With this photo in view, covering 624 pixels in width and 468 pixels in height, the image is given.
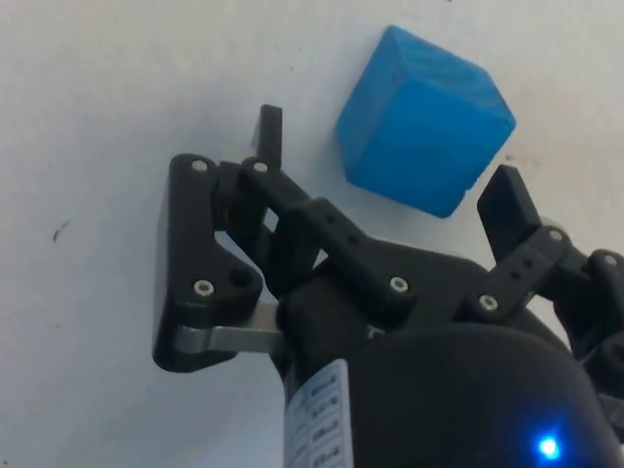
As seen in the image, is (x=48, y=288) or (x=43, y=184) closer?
(x=43, y=184)

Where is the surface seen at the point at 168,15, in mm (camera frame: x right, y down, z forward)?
(-58, -89, 268)

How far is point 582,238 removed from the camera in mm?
345

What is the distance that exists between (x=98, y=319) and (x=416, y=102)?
22.7 cm

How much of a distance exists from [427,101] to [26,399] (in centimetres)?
31.7

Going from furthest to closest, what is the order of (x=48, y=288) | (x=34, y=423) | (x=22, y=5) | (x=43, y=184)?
(x=34, y=423) > (x=48, y=288) > (x=43, y=184) > (x=22, y=5)

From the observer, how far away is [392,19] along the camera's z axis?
0.27m

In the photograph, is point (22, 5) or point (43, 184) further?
point (43, 184)

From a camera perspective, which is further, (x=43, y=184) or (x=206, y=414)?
(x=206, y=414)

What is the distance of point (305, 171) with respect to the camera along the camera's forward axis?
0.31 metres

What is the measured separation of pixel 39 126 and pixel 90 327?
12.8 cm

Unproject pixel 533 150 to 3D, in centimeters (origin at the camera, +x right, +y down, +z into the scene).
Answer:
(10.5, -3.9, 31.2)

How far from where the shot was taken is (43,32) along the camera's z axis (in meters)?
0.27

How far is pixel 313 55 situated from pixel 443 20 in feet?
0.18

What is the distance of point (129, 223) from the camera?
330 mm

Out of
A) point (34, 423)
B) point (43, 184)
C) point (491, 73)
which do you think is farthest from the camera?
point (34, 423)

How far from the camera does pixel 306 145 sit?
12.04 inches

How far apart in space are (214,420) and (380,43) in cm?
26.9

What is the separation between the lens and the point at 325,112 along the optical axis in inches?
11.65

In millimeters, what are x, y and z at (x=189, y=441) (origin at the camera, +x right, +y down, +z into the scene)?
(-82, 140, 440)

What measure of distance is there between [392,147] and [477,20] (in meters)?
0.07

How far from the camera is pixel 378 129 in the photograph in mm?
246

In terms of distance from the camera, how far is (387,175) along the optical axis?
25.8 cm
